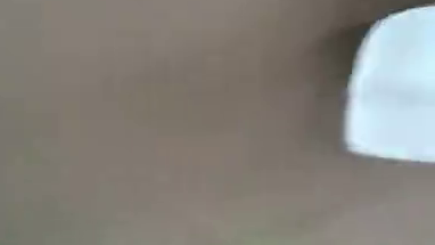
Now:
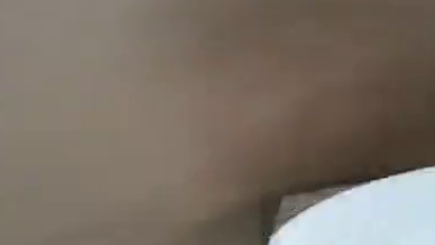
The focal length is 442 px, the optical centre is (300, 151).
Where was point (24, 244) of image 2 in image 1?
[219, 43]
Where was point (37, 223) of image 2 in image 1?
[229, 28]
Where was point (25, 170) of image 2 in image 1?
out of view
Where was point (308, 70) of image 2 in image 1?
out of view
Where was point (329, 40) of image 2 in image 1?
out of view
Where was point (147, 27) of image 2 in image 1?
out of view
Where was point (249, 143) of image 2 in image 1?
out of view
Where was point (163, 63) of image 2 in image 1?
out of view
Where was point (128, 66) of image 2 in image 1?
out of view
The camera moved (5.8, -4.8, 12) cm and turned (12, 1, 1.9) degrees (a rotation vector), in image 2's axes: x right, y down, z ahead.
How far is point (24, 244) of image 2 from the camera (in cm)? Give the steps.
In image 1: (219, 43)
Lens distortion: small
Without the rotation = (219, 43) rotated by (-12, -1, -1.9) degrees = (211, 140)
Parallax in x = 211 - 24 = 187 px
Pixels from centre = 211 - 300 = -89 px
Depth = (focal length * move right - pixels from centre * move ahead) / parallax = (442 * 5.8 - (-89) * 12) / 187 = (2563.6 - (-1068)) / 187 = 3631.6 / 187 = 19.4 cm
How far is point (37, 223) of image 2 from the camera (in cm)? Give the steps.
In image 1: (229, 28)
Lens distortion: small
Without the rotation = (229, 28) rotated by (-12, -1, -1.9) degrees = (221, 126)
Parallax in x = 221 - 37 = 184 px
Pixels from centre = 221 - 300 = -79 px
Depth = (focal length * move right - pixels from centre * move ahead) / parallax = (442 * 5.8 - (-79) * 12) / 184 = (2563.6 - (-948)) / 184 = 3511.6 / 184 = 19.1 cm
